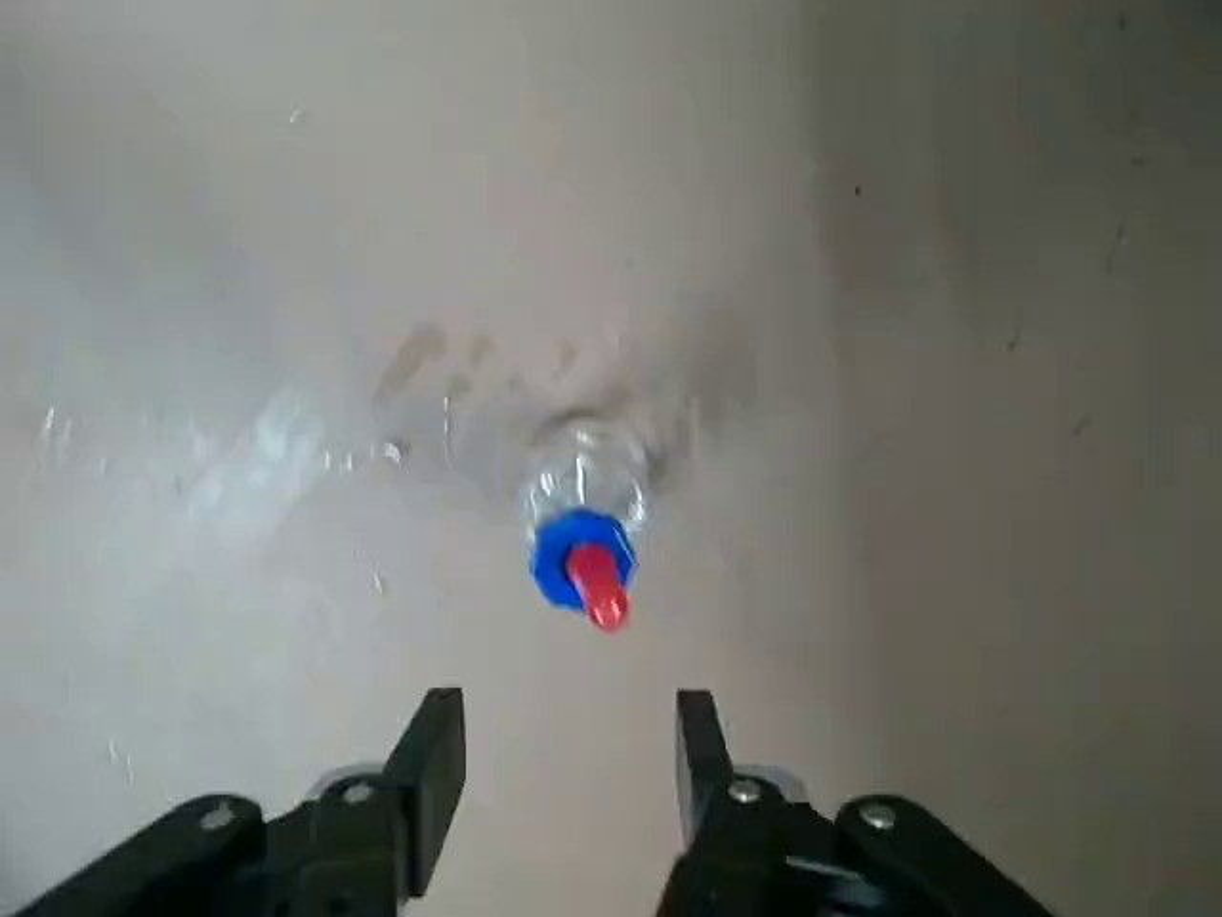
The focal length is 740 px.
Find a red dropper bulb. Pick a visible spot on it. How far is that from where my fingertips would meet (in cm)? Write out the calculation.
Where the fingertips would meet: pixel (573, 720), depth: about 15.6 cm
Red dropper bulb: pixel (592, 568), depth: about 24.0 cm
Ahead = object depth - fingertip depth = 24.0 - 15.6 = 8.4 cm
Right of the fingertips: about 0.2 cm
Down from the fingertips: about -2.0 cm
Total distance = sqrt(ahead^2 + right^2 + down^2) = sqrt(8.4^2 + 0.2^2 + (-2.0)^2) = 8.6 cm
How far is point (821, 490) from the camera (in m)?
0.356
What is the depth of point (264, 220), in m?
0.321
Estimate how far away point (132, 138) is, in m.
0.312
